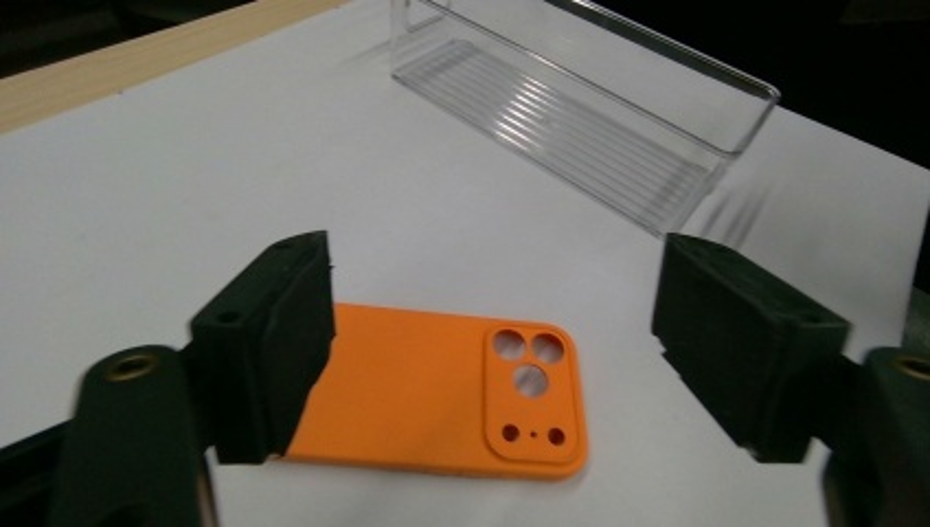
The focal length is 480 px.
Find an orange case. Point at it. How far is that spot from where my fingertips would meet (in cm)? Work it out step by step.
Where the fingertips would meet: pixel (507, 272), depth: about 11.2 cm
Orange case: pixel (446, 391), depth: about 21.7 cm
Ahead = object depth - fingertip depth = 21.7 - 11.2 = 10.5 cm
Right of the fingertips: about -1.8 cm
Down from the fingertips: about 5.6 cm
Total distance = sqrt(ahead^2 + right^2 + down^2) = sqrt(10.5^2 + (-1.8)^2 + 5.6^2) = 12.0 cm
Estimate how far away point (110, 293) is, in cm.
23.7
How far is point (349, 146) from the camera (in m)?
0.329
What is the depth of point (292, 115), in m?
0.341
